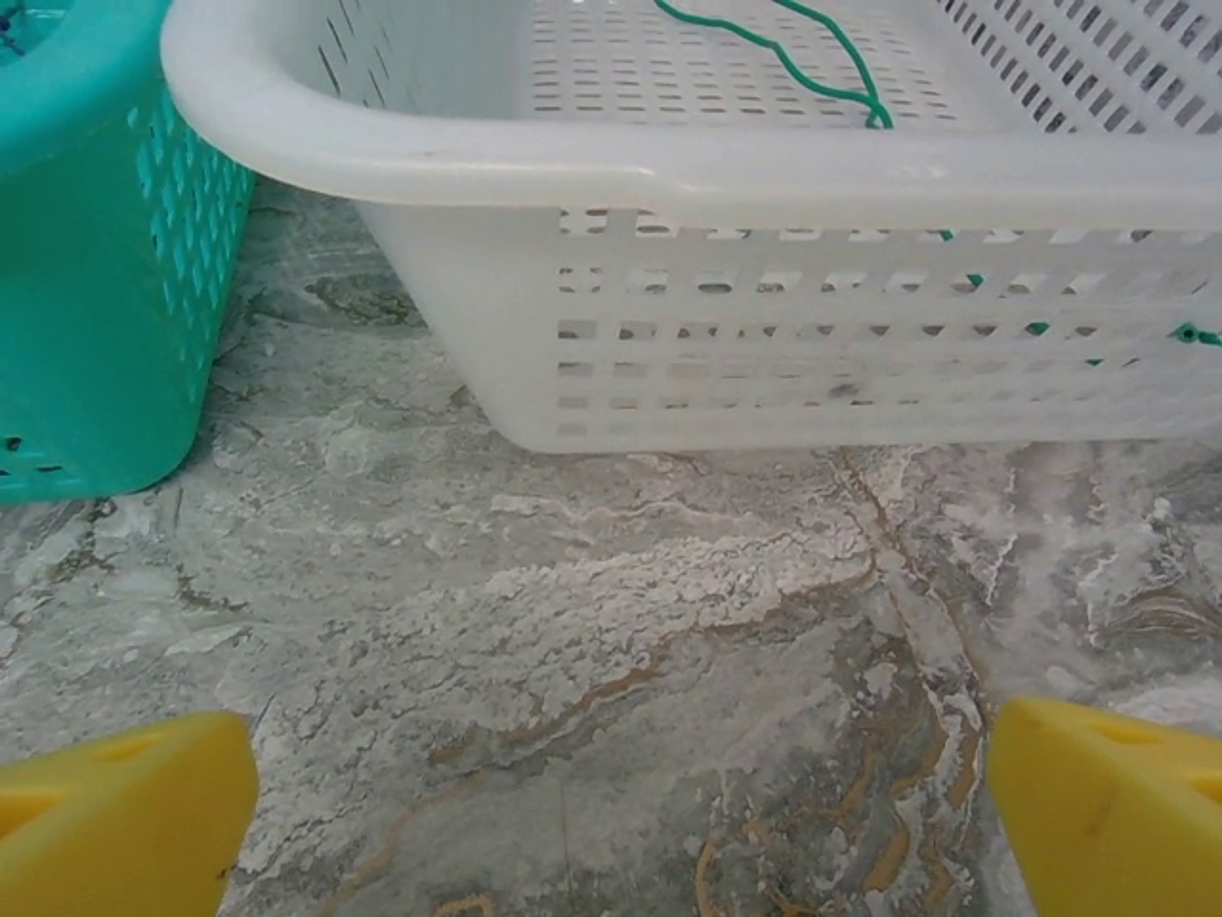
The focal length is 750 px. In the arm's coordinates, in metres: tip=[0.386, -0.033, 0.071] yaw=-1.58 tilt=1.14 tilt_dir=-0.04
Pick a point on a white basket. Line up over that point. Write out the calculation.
White basket: pixel (520, 157)
Spot straight below the gripper: (605, 846)
Gap right in the picture ≈ -0.013 m
Gap up in the picture ≈ 0.046 m
Picture right, in the arm's axes = (cos(yaw), sin(yaw)) = (cos(-1.58), sin(-1.58)) = (-0.009, -1.000)
Picture up, in the arm's axes = (-sin(yaw), cos(yaw)) = (1.000, -0.009)
Move = gap right × picture right + gap up × picture up = -0.013 × (-0.009, -1.000) + 0.046 × (1.000, -0.009) = (0.046, 0.013) m
Goal = tip + move = (0.386, -0.033) + (0.046, 0.013) = (0.432, -0.020) m
Distance to move = √(0.046² + 0.013²) = 0.048 m
Lined up before the move (within 0.02 m)? 0.048 ≥ 0.02, so no
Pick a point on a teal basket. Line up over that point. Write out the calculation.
Teal basket: pixel (121, 209)
Spot straight below the gripper: (605, 846)
Gap right in the picture ≈ -0.081 m
Gap up in the picture ≈ 0.075 m
Picture right, in the arm's axes = (cos(yaw), sin(yaw)) = (cos(-1.58), sin(-1.58)) = (-0.009, -1.000)
Picture up, in the arm's axes = (-sin(yaw), cos(yaw)) = (1.000, -0.009)
Move = gap right × picture right + gap up × picture up = -0.081 × (-0.009, -1.000) + 0.075 × (1.000, -0.009) = (0.076, 0.080) m
Goal = tip + move = (0.386, -0.033) + (0.076, 0.080) = (0.462, 0.047) m
Distance to move = √(0.076² + 0.080²) = 0.110 m
Lined up before the move (within 0.02 m)? 0.110 ≥ 0.02, so no
